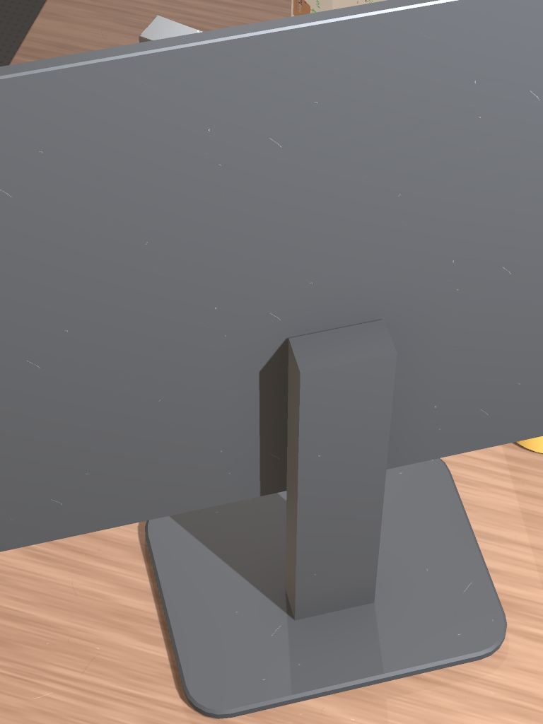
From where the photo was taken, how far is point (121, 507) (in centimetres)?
108.0

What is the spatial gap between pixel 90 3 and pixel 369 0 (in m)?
0.303

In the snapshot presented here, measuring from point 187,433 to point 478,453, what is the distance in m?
0.316

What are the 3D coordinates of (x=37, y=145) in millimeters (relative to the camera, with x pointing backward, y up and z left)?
(-830, 101, 109)

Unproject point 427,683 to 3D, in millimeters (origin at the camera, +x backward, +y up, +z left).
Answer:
(-1171, -210, -102)

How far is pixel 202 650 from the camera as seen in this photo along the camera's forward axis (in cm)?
117.4

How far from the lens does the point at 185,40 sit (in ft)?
2.650

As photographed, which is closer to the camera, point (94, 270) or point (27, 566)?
point (94, 270)

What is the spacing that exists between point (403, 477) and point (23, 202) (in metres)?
0.480

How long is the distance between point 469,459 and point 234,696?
0.254 m

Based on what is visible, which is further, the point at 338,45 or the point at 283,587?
the point at 283,587

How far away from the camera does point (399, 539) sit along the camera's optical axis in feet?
4.026

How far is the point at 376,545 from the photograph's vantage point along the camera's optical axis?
113.9 cm

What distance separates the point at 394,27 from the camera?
32.66 inches

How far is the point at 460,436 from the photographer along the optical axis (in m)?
1.114

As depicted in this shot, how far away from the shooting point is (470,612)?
1.192 meters

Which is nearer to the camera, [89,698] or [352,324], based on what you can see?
[352,324]
